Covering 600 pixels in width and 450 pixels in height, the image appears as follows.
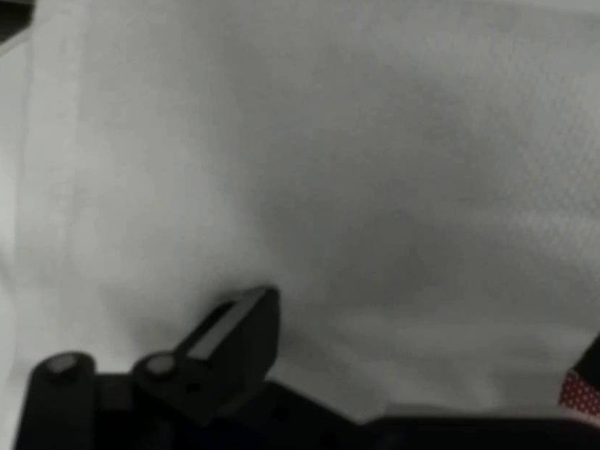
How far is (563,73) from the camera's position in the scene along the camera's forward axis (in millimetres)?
129

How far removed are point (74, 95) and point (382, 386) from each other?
118 mm

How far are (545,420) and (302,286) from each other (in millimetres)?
72

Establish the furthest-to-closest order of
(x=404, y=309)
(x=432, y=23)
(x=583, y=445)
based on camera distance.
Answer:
(x=404, y=309)
(x=432, y=23)
(x=583, y=445)

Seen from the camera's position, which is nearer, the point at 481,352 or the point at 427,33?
the point at 427,33

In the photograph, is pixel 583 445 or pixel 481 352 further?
pixel 481 352

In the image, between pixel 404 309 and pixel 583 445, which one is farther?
pixel 404 309

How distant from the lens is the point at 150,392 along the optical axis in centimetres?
10.3

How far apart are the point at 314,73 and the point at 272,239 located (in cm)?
4.5

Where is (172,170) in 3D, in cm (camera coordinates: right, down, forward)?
(-3.3, -1.4, 14.0)

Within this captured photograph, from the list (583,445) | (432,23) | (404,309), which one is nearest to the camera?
(583,445)

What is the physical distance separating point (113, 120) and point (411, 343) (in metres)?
0.10

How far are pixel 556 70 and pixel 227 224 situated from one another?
91mm

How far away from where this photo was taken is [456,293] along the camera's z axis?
0.484 feet

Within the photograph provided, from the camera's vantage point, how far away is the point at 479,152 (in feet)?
0.44

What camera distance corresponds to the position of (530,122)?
0.13 meters

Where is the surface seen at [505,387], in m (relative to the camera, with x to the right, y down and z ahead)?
(0.061, 0.048, 0.158)

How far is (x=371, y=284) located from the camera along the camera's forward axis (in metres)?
0.15

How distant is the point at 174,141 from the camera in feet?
0.45

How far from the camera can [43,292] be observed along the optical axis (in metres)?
0.15

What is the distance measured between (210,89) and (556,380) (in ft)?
0.42

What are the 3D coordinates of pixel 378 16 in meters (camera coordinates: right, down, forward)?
(0.019, -0.050, 0.129)

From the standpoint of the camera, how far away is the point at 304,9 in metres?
0.13
